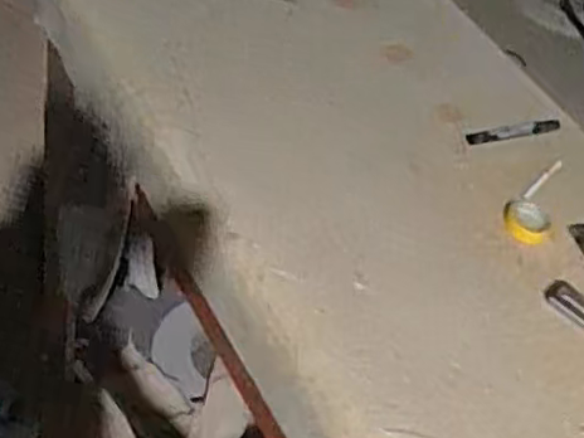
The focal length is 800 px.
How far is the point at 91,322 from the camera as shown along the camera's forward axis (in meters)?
1.43

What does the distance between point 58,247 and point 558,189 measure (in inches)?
33.67

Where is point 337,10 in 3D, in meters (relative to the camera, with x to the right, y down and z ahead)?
(0.064, -0.292, 1.119)

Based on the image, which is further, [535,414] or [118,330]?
[118,330]

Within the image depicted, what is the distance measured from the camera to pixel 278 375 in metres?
0.72

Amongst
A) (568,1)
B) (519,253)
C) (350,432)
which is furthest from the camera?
(568,1)

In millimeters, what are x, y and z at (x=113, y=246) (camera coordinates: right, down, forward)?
(-281, 43, 1255)

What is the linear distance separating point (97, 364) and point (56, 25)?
0.72m

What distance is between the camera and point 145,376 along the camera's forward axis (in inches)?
52.14

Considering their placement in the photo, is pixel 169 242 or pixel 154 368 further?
pixel 154 368

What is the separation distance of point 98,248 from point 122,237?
0.302ft

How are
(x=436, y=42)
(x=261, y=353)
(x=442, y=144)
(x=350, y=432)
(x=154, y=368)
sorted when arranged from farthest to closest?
(x=154, y=368)
(x=436, y=42)
(x=442, y=144)
(x=261, y=353)
(x=350, y=432)

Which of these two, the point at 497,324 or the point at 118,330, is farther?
the point at 118,330

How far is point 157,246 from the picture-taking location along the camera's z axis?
1.14 m

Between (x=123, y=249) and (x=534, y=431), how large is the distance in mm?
731

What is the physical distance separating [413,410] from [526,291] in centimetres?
19.0

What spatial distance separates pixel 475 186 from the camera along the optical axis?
0.89 meters

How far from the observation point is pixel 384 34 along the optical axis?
3.801 feet

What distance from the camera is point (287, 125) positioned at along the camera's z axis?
4.317 feet

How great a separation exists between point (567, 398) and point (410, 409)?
148mm

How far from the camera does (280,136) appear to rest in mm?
1355

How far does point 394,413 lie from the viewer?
0.68 meters

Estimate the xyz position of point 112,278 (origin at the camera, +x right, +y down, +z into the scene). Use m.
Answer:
(-0.298, 0.099, 1.319)
